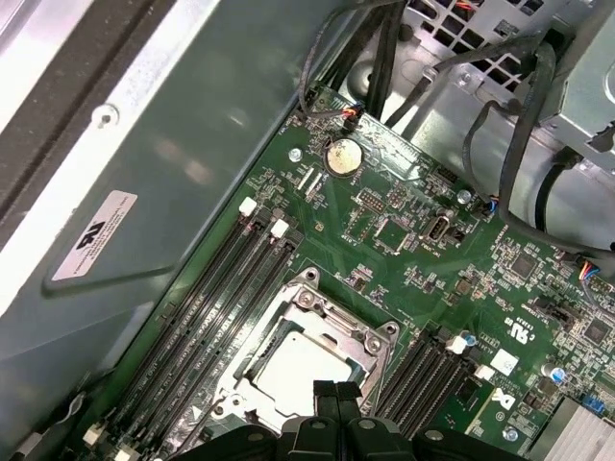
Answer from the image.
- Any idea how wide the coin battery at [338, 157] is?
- 2.2 cm.
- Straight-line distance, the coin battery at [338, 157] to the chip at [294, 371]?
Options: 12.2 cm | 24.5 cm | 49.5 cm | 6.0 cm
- 12.2 cm
